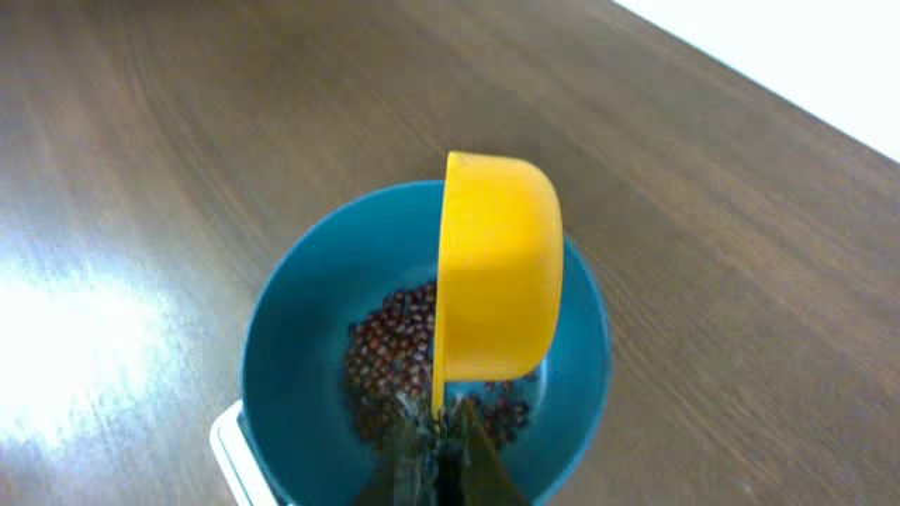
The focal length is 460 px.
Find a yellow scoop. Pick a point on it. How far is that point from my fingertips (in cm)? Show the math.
Where the fingertips would meet: at (444, 419), depth ≈ 9.5 cm
Yellow scoop: at (501, 219), depth ≈ 10.6 cm
Ahead = object depth - fingertip depth = 10.6 - 9.5 = 1.1 cm
Right of the fingertips ≈ 1.3 cm
Down from the fingertips ≈ -4.2 cm
Distance = √(ahead² + right² + down²) = √(1.1² + 1.3² + (-4.2)²) = 4.5 cm
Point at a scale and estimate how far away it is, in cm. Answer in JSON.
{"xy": [245, 478], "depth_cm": 27.2}
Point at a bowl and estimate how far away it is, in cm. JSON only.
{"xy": [363, 255], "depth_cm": 26.9}
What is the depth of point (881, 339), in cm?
27.1
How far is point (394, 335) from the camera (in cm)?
27.1
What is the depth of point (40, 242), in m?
0.402
